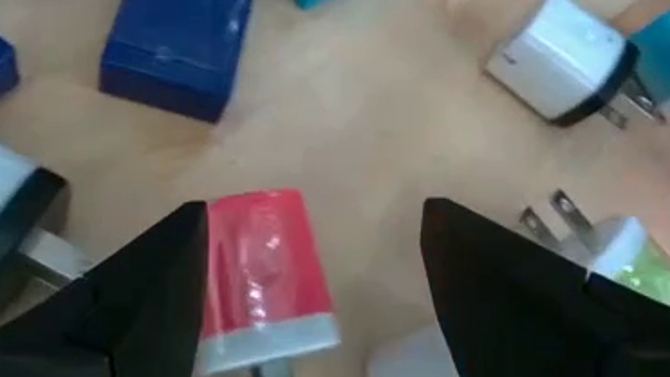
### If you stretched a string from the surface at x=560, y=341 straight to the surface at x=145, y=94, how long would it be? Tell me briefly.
~117 mm

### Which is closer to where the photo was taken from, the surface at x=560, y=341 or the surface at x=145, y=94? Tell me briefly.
The surface at x=560, y=341 sits closer.

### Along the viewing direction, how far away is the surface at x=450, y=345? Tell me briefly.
It's roughly 100 mm from the lens.

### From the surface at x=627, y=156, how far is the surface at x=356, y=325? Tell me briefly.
122 mm

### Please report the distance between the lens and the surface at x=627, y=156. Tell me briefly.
216 mm from the camera.

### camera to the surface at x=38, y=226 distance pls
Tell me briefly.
112 mm or so.

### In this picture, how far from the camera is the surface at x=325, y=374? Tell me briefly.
Maybe 150 mm.

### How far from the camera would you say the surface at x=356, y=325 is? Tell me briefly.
Looks like 157 mm.

